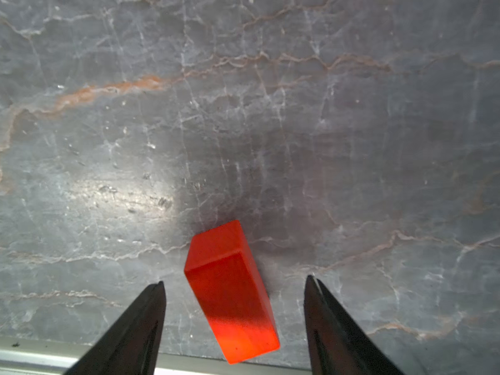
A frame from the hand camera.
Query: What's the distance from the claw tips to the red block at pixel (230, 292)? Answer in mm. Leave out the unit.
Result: 4
